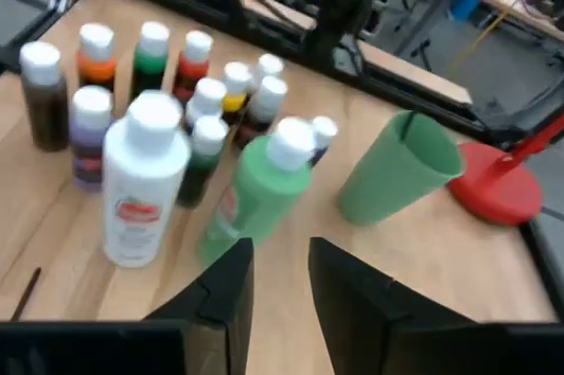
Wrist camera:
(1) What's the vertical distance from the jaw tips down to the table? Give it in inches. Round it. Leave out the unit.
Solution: 8
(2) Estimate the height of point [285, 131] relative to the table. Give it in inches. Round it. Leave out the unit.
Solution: 6
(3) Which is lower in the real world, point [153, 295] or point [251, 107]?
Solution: point [153, 295]
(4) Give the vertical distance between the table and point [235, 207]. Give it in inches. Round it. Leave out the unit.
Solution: 4
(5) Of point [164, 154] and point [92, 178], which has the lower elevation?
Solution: point [92, 178]
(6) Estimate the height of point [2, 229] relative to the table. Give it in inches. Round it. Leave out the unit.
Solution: 0
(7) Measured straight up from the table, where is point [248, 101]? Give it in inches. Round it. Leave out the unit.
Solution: 3
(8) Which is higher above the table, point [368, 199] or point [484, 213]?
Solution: point [368, 199]
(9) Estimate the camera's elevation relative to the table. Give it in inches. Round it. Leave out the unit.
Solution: 12
